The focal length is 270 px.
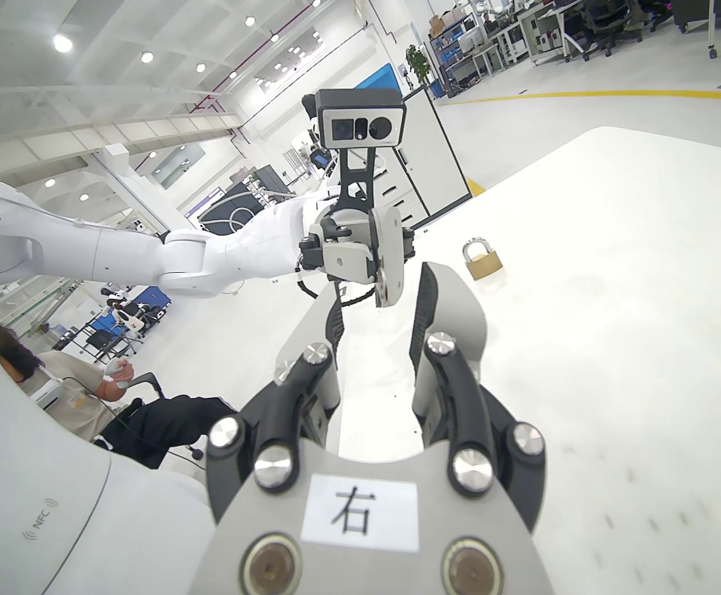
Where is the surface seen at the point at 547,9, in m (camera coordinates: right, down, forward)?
(2.604, -3.897, 3.330)

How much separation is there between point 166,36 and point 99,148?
1.99m

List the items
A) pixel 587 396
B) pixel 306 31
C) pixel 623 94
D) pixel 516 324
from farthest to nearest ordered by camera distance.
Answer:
1. pixel 306 31
2. pixel 623 94
3. pixel 516 324
4. pixel 587 396

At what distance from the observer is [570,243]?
1.126ft

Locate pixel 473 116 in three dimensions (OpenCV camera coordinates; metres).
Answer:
(1.685, -2.553, 3.950)

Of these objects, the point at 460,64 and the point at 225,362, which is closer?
the point at 225,362

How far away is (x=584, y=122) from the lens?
198.6 centimetres

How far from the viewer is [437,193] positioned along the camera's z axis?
2190 mm

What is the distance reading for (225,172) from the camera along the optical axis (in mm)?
6069

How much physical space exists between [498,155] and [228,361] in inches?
132.99

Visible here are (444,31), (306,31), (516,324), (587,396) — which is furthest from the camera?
(306,31)

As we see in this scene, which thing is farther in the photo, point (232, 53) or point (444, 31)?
point (232, 53)

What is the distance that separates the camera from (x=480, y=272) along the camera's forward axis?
395 mm

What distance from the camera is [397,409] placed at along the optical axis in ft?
1.09

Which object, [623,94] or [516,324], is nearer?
[516,324]

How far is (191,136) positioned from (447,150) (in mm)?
6013

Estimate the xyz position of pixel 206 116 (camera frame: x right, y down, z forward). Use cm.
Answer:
(-361.1, -388.3, 584.8)

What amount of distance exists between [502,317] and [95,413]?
148.6 cm

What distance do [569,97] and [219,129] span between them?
6758 mm

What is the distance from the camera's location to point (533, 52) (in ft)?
13.28

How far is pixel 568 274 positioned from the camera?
314mm

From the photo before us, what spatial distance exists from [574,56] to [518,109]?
1.50m

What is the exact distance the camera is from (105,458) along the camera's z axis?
0.29 m
